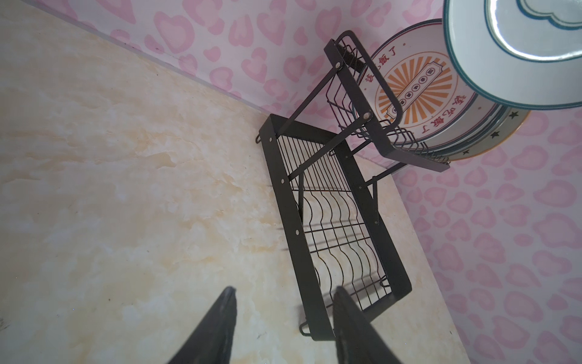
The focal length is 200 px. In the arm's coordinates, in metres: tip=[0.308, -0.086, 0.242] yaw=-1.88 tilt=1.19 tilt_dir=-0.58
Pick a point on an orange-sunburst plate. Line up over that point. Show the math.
Orange-sunburst plate: at (418, 85)
Going straight down, the gripper lands at: (173, 330)
Error right in the image ≈ 0.210 m
Error up in the image ≈ 0.281 m
Image right, in the arm's axes = (cos(yaw), sin(yaw)) = (cos(-1.88), sin(-1.88)) = (-0.304, -0.953)
Image up, in the arm's axes = (-sin(yaw), cos(yaw)) = (0.953, -0.304)
Move = error right × image right + error up × image up = 0.210 × (-0.304, -0.953) + 0.281 × (0.953, -0.304) = (0.204, -0.286) m
Target = tip + move = (0.308, -0.086) + (0.204, -0.286) = (0.512, -0.372) m
Length of the move = √(0.204² + (-0.286)²) = 0.351 m
Lined up already (within 0.02 m)? 0.351 ≥ 0.02, so no
